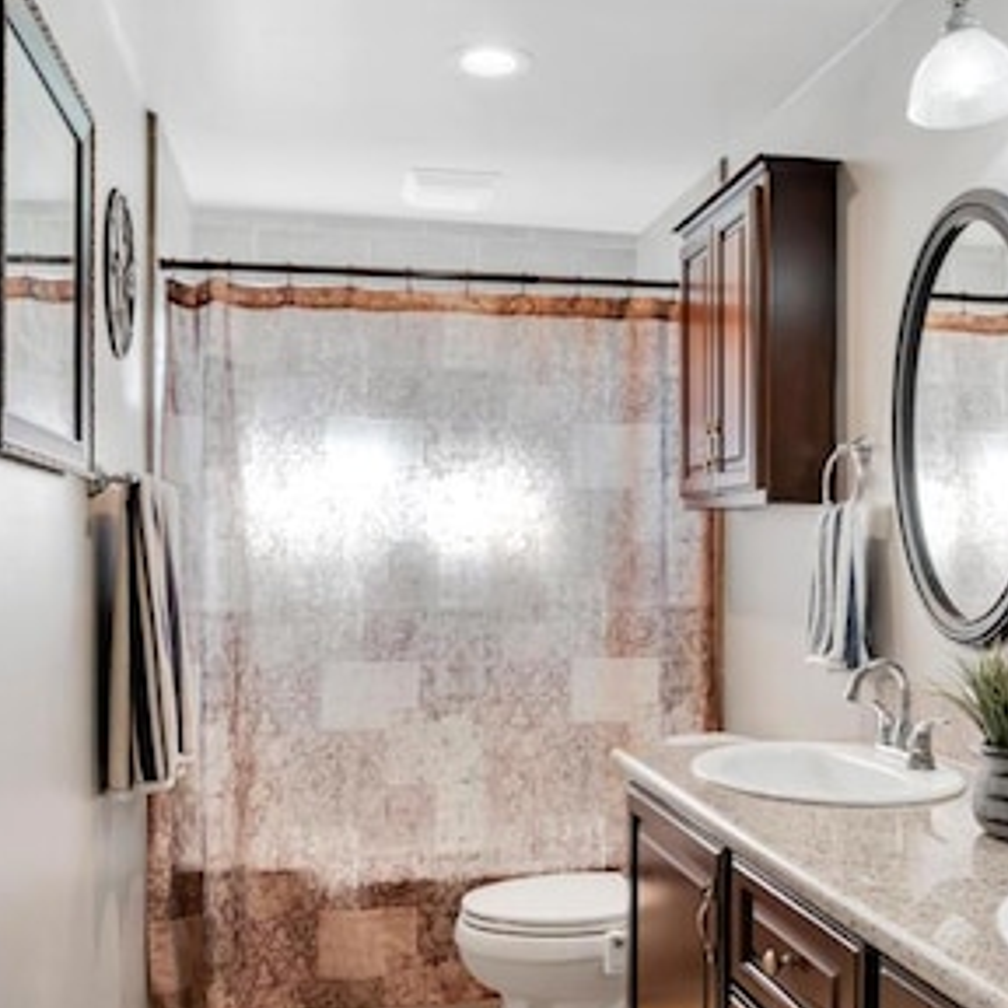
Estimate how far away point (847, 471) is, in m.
2.738
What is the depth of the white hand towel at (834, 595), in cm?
259.8
